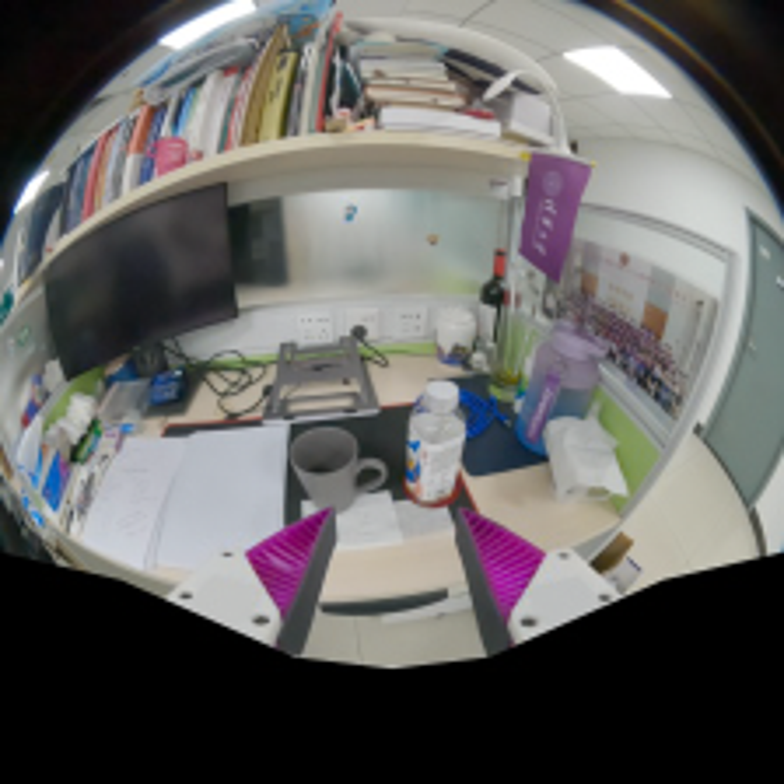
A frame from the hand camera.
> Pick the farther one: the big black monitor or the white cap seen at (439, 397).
big black monitor
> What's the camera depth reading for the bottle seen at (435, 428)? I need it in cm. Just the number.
33.5
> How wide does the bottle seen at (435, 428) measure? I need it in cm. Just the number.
6.6
